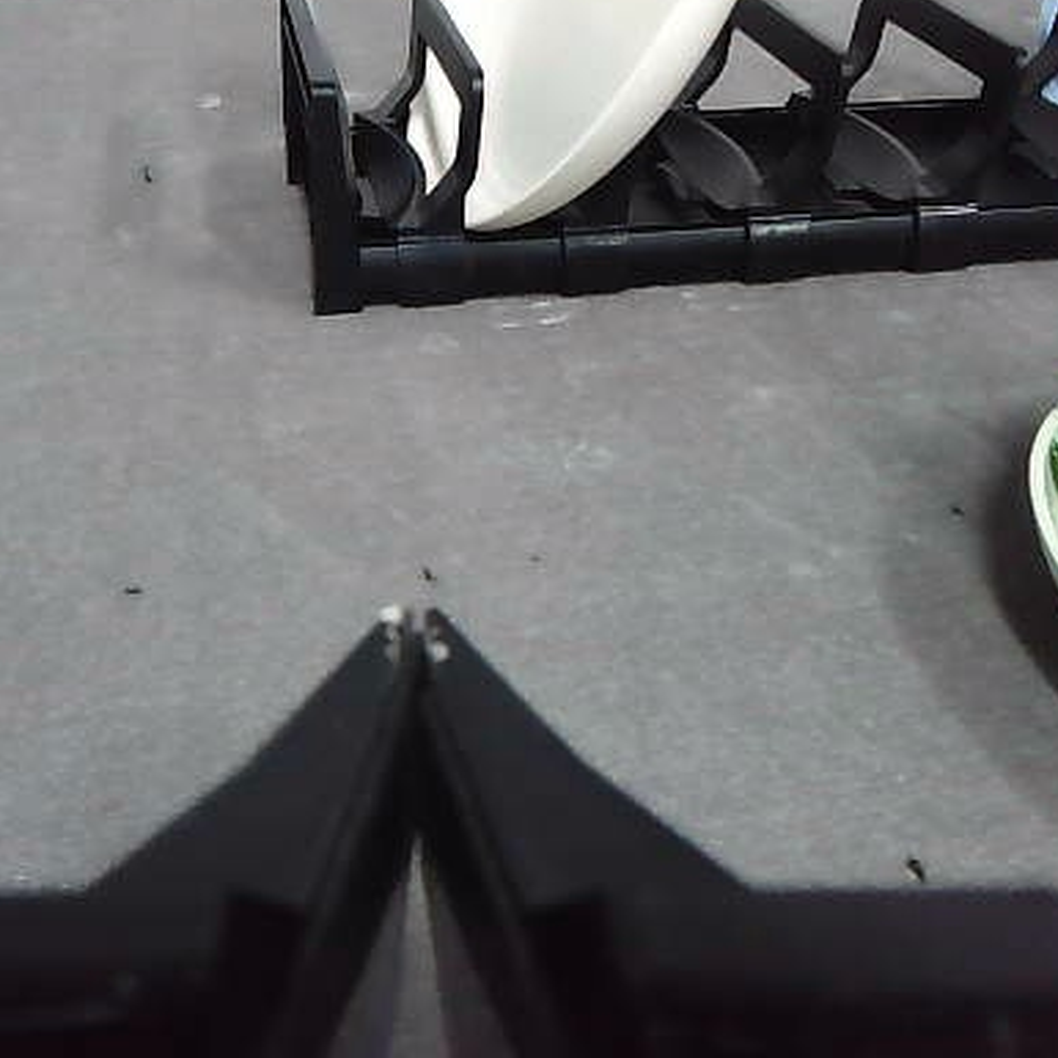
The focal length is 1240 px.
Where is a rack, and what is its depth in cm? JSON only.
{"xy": [812, 185], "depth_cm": 45.4}
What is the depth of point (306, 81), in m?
0.399
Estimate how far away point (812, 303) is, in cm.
43.0
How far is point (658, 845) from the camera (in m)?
0.084
